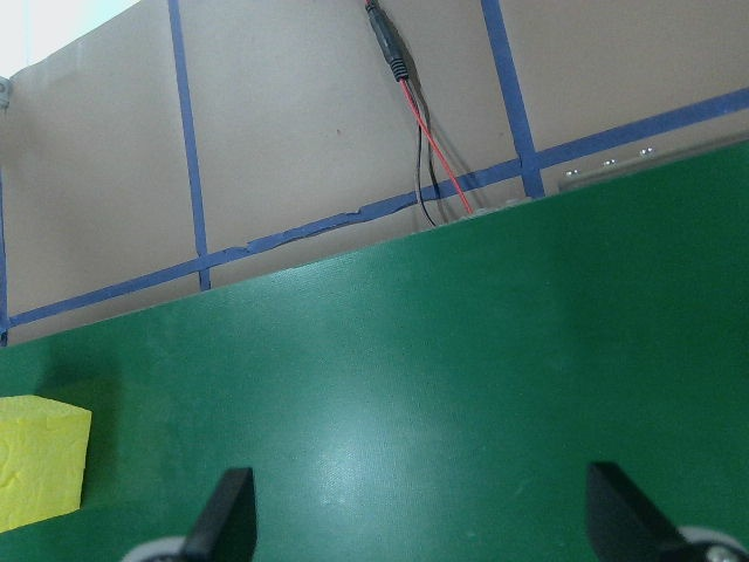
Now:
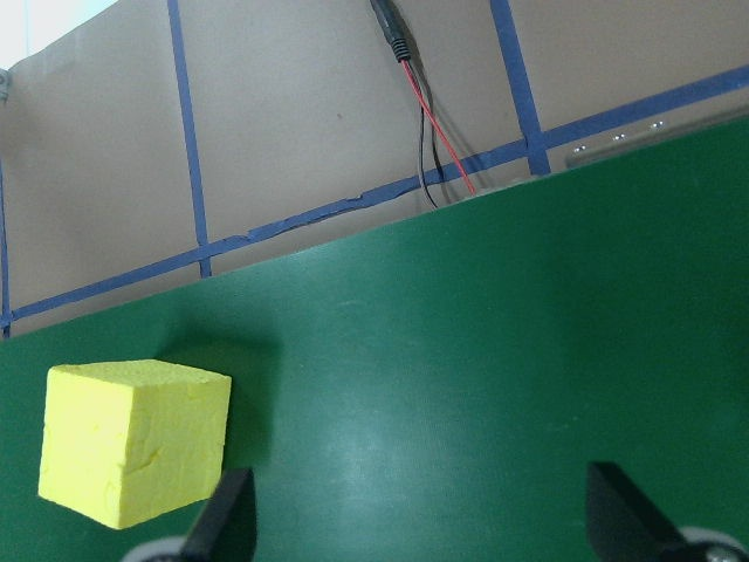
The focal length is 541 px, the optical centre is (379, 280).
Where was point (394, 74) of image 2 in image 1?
[393, 92]
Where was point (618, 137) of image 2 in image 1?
[609, 162]
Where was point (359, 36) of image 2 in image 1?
[359, 54]
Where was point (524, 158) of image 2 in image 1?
[519, 177]
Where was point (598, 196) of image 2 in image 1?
[589, 218]
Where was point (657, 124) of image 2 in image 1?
[645, 151]
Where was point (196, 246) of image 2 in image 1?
[195, 256]
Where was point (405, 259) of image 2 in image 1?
[403, 275]
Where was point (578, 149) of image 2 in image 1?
[570, 172]
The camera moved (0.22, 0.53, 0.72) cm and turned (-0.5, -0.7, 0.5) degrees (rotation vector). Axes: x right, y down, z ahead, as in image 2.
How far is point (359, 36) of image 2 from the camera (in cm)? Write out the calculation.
Same point in image 1: (359, 54)
Lens distortion: small
Corrected for the turn = (359, 54) rotated by (0.5, 0.7, -0.5) degrees = (364, 49)
Shift in y = 49 - 36 = 13 px
Pixels from centre = 49 - 280 = -231 px
Depth = (focal length * move down - pixels from centre * move ahead) / shift = (541 * 0.53 - (-231) * 0.72) / 13 = (286.73 - (-166.32)) / 13 = 453.05 / 13 = 34.9 cm
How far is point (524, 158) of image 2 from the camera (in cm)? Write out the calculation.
Same point in image 1: (519, 177)
Lens distortion: small
Corrected for the turn = (519, 177) rotated by (0.5, 0.7, -0.5) degrees = (525, 171)
Shift in y = 171 - 158 = 13 px
Pixels from centre = 171 - 280 = -109 px
Depth = (focal length * move down - pixels from centre * move ahead) / shift = (541 * 0.53 - (-109) * 0.72) / 13 = (286.73 - (-78.48)) / 13 = 365.21 / 13 = 28.1 cm
